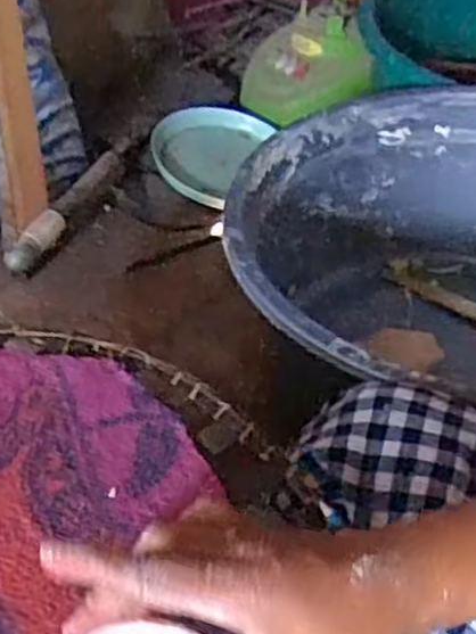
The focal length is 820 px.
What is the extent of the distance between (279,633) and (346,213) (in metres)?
0.61

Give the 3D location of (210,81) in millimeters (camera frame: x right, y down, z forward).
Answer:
(-41, -314, 1155)

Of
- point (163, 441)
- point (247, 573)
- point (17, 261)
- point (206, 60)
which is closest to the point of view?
point (247, 573)

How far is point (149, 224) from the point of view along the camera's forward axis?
37.79 inches

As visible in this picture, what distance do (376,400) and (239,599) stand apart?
21.5 centimetres

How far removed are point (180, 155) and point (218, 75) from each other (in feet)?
0.67

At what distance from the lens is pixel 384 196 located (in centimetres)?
85.7

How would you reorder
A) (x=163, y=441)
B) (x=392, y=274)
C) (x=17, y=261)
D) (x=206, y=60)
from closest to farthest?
(x=163, y=441) → (x=17, y=261) → (x=392, y=274) → (x=206, y=60)

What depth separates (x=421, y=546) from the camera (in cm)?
32.3

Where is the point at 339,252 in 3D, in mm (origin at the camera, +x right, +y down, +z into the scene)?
(101, -64, 867)

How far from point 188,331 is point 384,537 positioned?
1.739 feet

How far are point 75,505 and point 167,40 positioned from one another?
86.7cm

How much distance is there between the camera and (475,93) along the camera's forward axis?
32.53 inches

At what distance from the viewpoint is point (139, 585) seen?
11.75 inches

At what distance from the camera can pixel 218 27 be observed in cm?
116.5

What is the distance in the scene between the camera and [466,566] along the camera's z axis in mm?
315

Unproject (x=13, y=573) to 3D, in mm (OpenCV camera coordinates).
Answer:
(-109, 125, 382)

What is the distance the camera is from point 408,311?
824mm

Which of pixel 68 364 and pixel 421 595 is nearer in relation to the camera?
pixel 421 595

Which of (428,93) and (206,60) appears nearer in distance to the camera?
(428,93)

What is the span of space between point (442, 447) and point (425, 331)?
34.5 centimetres

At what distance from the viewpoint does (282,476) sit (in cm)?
43.1

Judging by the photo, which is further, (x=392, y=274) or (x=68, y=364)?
(x=392, y=274)
